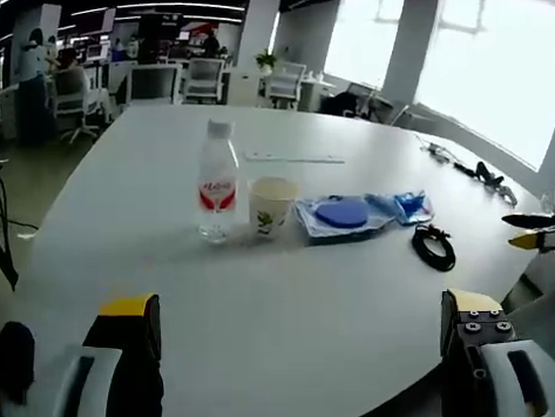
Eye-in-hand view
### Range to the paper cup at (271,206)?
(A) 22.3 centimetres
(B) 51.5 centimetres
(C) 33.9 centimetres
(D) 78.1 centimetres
(C)

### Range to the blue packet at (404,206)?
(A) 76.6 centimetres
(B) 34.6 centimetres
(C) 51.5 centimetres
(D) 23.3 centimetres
(C)

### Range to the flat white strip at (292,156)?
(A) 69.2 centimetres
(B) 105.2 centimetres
(A)

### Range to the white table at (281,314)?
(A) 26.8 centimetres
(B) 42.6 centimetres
(A)

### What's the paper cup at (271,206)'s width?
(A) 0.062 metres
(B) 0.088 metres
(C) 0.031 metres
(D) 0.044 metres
(A)

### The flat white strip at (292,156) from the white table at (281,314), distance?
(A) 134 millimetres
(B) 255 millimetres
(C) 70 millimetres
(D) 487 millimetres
(D)

